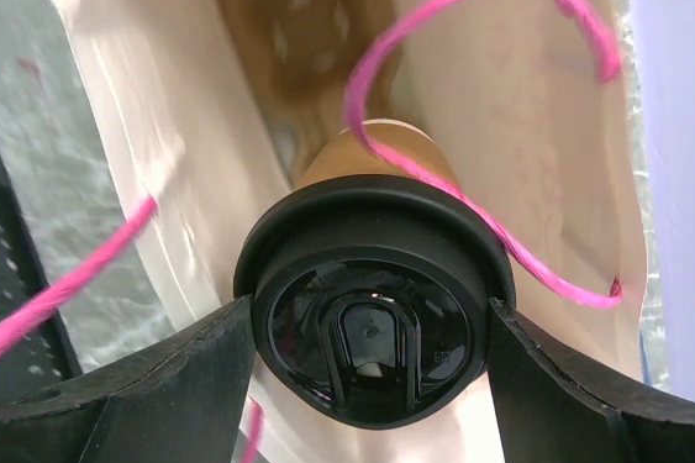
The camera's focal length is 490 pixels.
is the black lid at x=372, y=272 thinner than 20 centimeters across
yes
